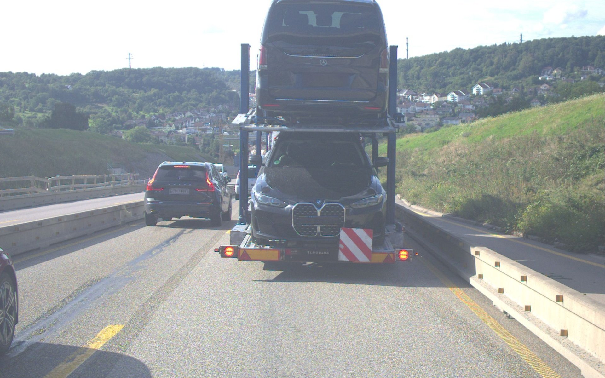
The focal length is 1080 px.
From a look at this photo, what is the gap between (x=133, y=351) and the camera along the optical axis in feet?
29.3

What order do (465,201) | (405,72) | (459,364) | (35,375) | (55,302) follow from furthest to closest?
(465,201) > (405,72) > (55,302) > (459,364) > (35,375)

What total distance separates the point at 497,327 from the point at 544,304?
0.67 m

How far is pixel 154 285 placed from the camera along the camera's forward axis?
13.6 m

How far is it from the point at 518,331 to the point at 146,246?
36.5 feet

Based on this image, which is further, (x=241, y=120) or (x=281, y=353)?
(x=241, y=120)

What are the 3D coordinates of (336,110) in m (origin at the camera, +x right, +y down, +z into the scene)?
(0.48, -1.01, 14.55)

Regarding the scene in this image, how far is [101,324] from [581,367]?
15.1 ft

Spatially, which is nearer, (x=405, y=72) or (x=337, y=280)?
(x=337, y=280)

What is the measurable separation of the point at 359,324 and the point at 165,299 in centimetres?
272

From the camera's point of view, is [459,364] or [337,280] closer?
[459,364]

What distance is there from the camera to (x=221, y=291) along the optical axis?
513 inches

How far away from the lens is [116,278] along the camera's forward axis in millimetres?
14351

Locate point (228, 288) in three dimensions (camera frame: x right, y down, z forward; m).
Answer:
(-0.89, 1.27, 13.42)

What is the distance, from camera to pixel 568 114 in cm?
7275

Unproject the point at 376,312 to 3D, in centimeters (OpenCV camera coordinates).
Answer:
(78, 130, 1116)

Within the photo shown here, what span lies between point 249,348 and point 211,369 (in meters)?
0.95

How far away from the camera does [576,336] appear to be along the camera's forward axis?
8.47 m

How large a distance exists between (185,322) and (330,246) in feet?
17.4

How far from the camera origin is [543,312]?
32.4 feet

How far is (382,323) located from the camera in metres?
10.5

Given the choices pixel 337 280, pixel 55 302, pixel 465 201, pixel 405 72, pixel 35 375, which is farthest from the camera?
pixel 465 201

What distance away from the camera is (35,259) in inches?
678
